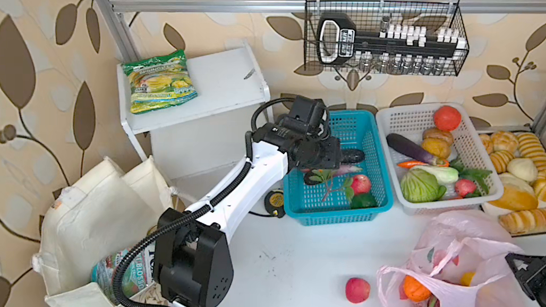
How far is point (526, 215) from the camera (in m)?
0.987
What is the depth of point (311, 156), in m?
0.745
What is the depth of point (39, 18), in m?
0.735
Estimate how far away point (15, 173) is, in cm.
68.4
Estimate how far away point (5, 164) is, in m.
0.664
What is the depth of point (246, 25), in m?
0.996
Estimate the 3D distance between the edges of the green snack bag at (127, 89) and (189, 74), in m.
0.127
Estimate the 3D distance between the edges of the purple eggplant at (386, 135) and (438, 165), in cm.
17.9
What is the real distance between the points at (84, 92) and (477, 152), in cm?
97.2
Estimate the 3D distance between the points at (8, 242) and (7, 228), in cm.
2.6
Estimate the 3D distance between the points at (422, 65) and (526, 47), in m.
0.355
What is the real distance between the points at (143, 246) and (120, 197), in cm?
41.1
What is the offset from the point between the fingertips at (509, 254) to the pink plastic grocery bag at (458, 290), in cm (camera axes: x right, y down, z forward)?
-10.8, 5.5, -3.8
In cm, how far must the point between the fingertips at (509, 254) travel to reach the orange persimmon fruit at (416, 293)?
21.2
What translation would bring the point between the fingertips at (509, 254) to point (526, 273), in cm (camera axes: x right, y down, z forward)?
-2.1, 0.7, -10.4
